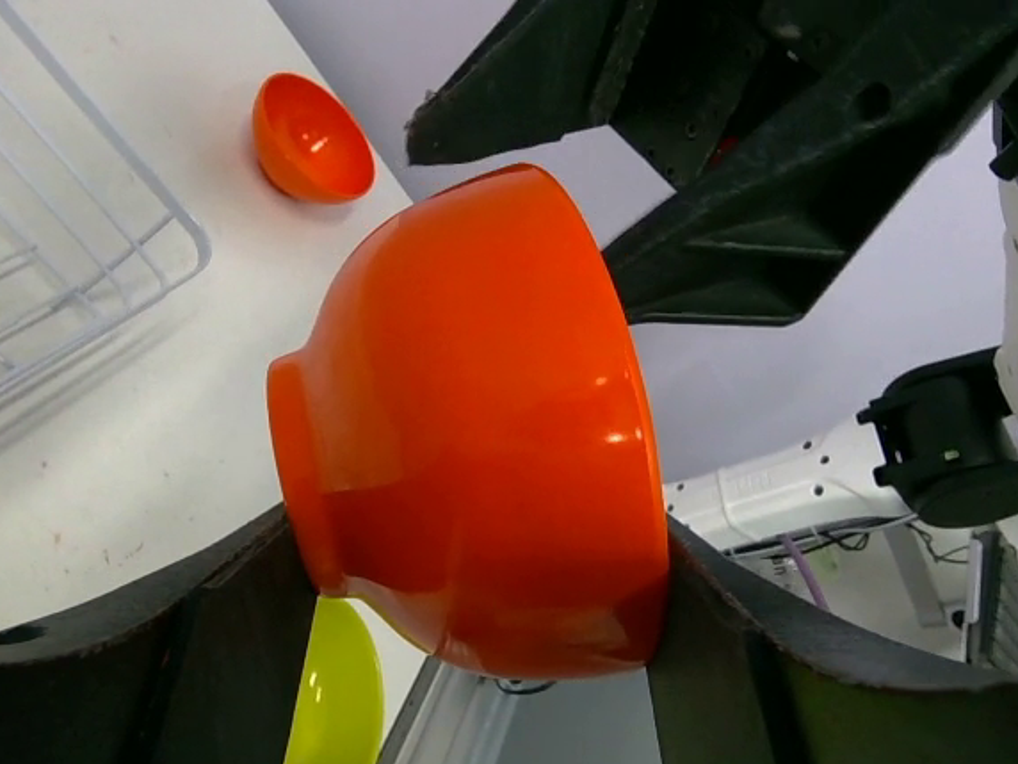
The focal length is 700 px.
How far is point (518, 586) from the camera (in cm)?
10.8
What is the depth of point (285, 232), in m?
0.582
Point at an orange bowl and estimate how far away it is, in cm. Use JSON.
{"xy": [461, 426], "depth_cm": 10.6}
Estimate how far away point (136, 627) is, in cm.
7.8
